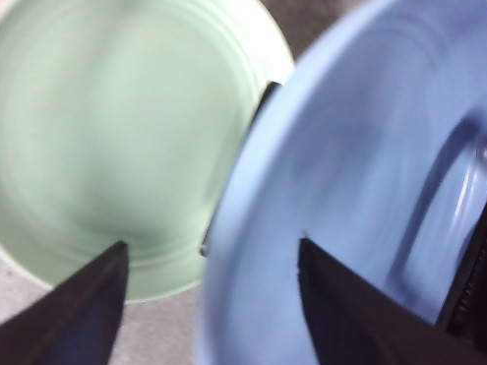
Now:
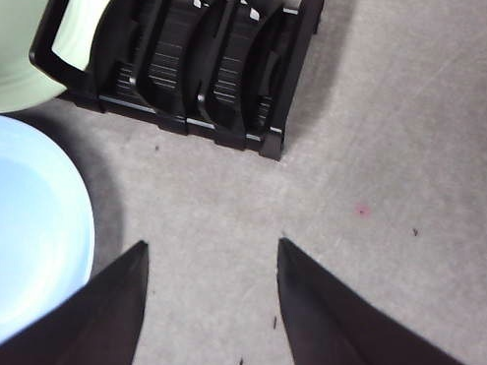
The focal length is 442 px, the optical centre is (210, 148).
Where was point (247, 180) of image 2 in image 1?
out of view
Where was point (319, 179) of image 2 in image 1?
out of view
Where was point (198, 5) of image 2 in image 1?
hidden
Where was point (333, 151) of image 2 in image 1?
out of view
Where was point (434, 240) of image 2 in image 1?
out of view
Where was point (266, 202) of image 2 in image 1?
out of view
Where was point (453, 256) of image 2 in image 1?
out of view
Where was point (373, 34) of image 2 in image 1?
out of view
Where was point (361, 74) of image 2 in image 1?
out of view
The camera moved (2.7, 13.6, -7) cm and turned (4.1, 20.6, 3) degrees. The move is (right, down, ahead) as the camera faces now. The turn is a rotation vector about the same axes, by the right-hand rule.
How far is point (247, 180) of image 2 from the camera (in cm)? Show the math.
In image 1: out of view, so can't triangulate
Depth ≈ 33.1 cm
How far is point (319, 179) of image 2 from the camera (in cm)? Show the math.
In image 1: out of view, so can't triangulate
Depth ≈ 32.4 cm
